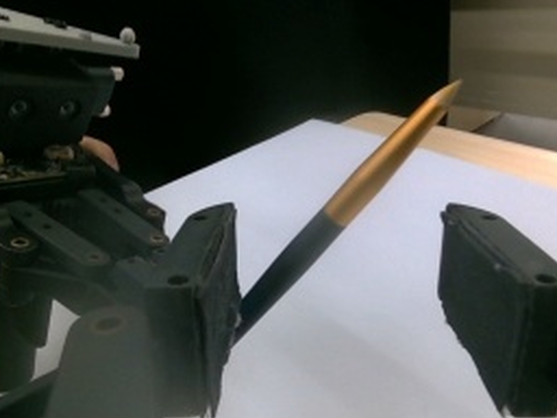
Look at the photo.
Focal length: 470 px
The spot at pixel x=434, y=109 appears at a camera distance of 4 inches.
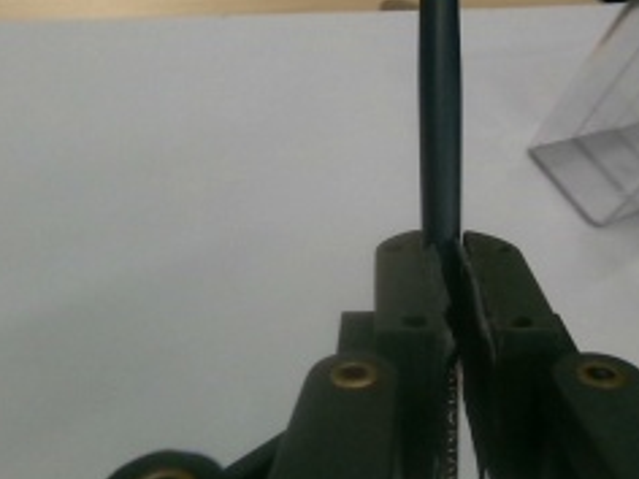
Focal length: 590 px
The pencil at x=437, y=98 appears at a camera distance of 3 inches.
